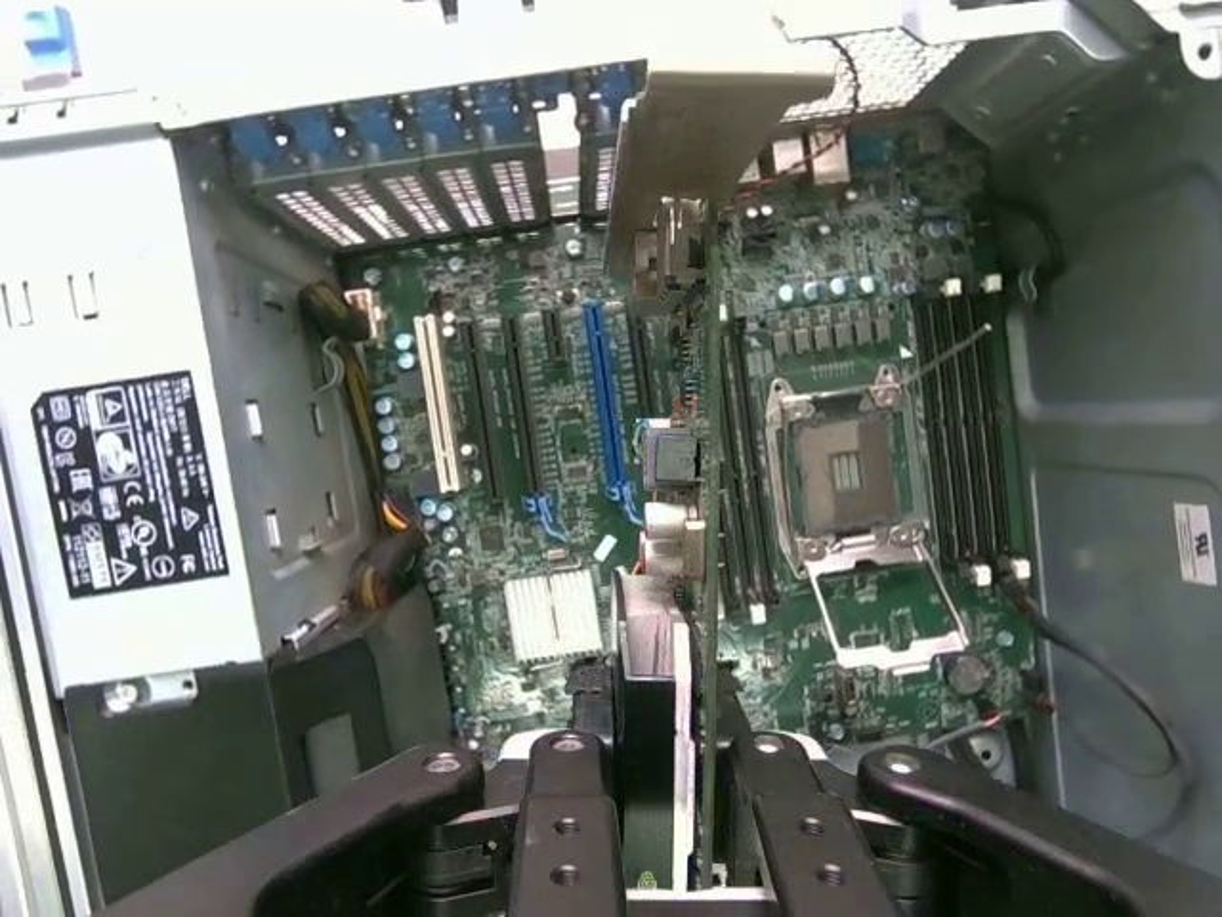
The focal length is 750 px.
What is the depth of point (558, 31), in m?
0.221
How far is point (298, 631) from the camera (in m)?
0.262
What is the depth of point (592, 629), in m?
0.379
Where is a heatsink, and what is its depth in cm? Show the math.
Position in the image: (554, 610)
Edge pixels: (510, 623), (596, 610)
Size in pixels = sqrt((596 - 510)**2 + (623 - 610)**2) = 87 px
Real size ~ 4.4 cm
Depth = focal length * real size / size in pixels = 750 * 4.4 / 87 = 37.9 cm
